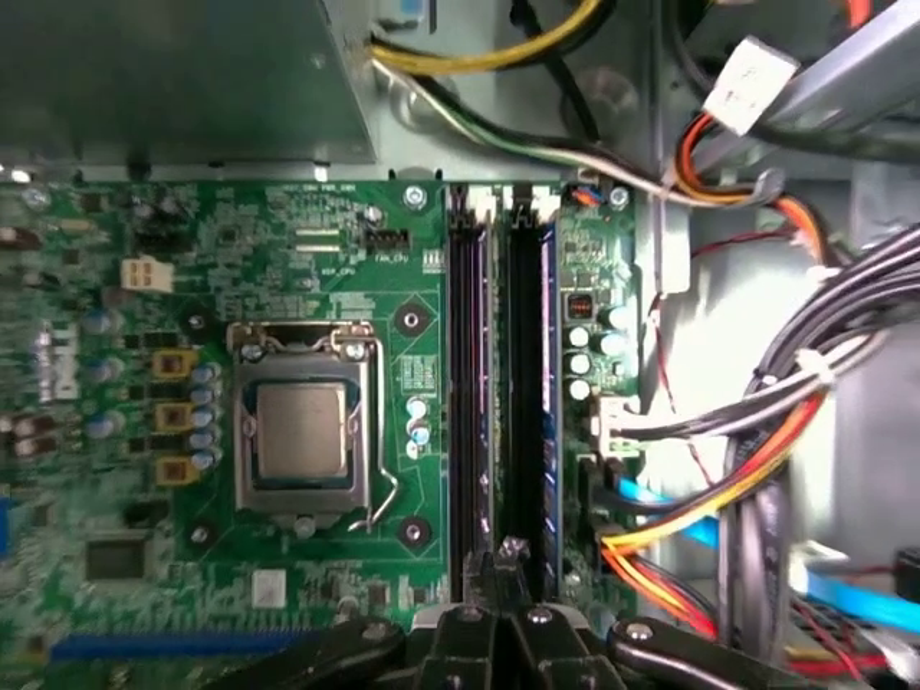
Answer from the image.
Q: Because of the square processor socket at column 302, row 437, which side of the frame is the risky lane, right or left?
A: Left.
Q: Going by the picture, should the square processor socket be shifted right or left to make it more off-centre?
A: Left.
